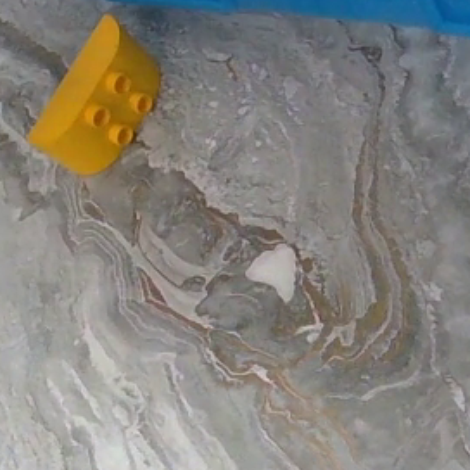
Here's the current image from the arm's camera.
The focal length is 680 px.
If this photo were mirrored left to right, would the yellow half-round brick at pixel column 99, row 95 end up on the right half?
Yes

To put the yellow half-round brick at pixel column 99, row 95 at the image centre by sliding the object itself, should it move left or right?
Right

